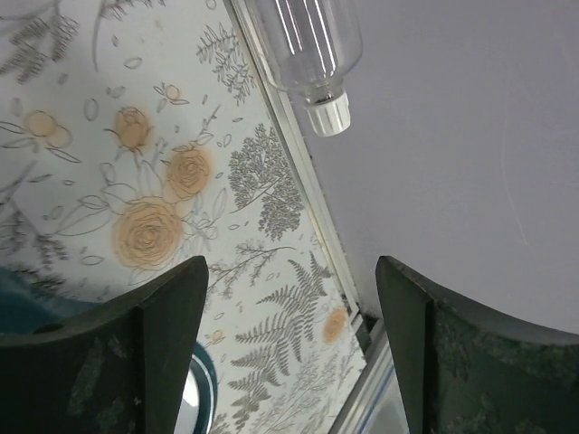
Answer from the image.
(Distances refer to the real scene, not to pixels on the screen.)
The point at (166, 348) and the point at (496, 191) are 254 mm apart.
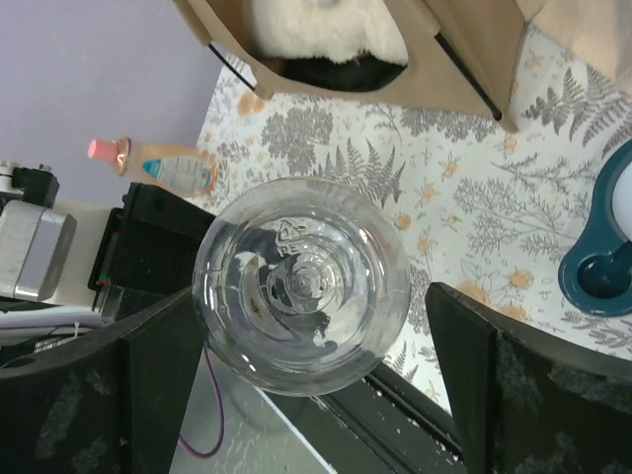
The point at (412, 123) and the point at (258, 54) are 254 mm apart.
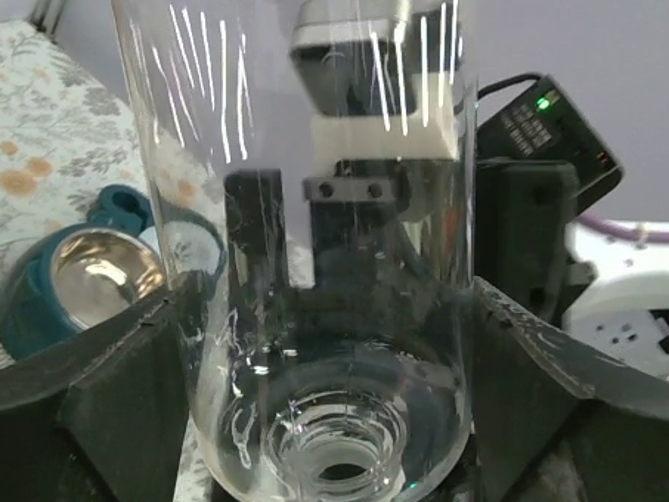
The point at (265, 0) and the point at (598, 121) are 691 mm apart.
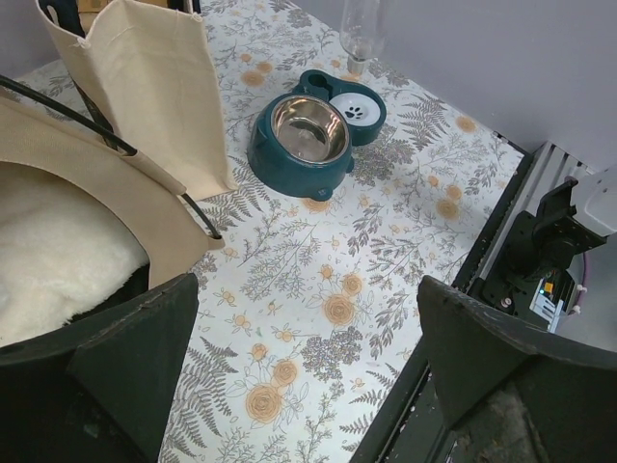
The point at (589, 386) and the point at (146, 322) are 100 mm apart.
